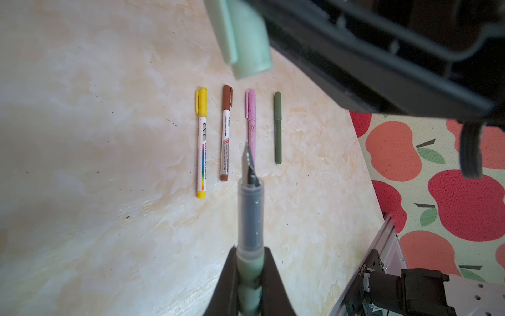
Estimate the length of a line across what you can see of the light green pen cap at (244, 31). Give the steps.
True size: about 1.4 cm
Edges: (217, 41), (265, 25)
Apparent size = sqrt((265 - 217)^2 + (41 - 25)^2) = 51 px
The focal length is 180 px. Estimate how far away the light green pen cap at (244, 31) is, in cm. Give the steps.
Depth = focal length * true size / apparent size = 180 * 1.4 / 51 = 4.9 cm
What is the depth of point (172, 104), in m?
0.227
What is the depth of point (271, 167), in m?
0.310
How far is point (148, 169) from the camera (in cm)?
19.3
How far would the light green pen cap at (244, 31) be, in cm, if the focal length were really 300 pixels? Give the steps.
Depth = focal length * true size / apparent size = 300 * 1.4 / 51 = 8.2 cm
